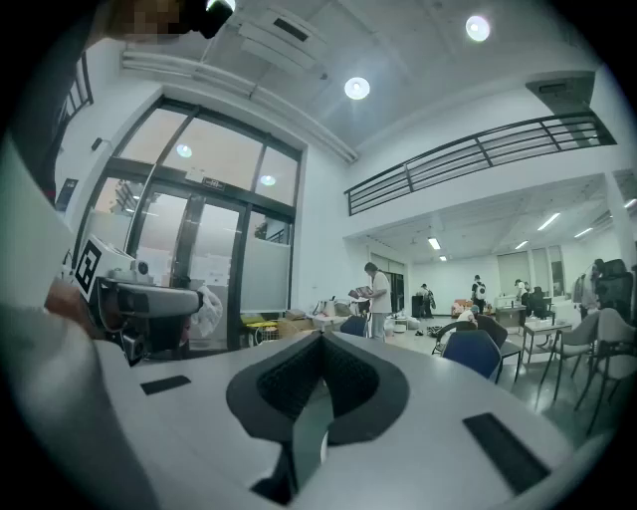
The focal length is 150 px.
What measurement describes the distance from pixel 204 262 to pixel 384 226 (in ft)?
12.849

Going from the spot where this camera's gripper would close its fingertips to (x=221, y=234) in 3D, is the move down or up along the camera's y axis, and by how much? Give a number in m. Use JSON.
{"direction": "up", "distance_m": 0.442}

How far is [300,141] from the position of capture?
12.912ft

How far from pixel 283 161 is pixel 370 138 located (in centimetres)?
301.1

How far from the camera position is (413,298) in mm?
7789

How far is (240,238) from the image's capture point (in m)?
2.829

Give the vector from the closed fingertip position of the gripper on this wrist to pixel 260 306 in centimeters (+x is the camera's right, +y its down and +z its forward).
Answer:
(-123.3, 103.0, 282.6)

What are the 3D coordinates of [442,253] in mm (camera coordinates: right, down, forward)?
(6050, -49, 6219)

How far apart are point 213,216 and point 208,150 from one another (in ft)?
5.421

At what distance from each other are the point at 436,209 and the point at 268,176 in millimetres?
3906

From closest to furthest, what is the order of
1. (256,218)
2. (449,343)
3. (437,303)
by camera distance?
(449,343) < (256,218) < (437,303)

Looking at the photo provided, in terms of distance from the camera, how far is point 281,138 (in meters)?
3.830

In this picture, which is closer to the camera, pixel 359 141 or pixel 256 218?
pixel 256 218

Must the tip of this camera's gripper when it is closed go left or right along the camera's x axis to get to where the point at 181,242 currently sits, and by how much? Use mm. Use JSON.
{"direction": "left", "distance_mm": 2453}

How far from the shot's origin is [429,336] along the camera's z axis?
14.213 feet

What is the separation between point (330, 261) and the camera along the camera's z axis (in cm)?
382.9

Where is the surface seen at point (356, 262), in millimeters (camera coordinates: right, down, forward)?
(1146, 247, 4558)

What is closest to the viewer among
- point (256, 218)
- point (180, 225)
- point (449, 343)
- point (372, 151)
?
point (449, 343)

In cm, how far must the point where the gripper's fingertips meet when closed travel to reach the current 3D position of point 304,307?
329.5

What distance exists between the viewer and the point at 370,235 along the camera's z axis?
4.857 meters

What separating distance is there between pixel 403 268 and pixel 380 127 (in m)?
6.955

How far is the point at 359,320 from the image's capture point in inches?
84.74

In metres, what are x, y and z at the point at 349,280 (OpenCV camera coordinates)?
(0.874, 0.752, 4.271)

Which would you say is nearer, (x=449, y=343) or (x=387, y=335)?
(x=449, y=343)

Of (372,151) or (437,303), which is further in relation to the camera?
(437,303)

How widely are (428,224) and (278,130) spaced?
506.5 centimetres

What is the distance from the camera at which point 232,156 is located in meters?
2.894
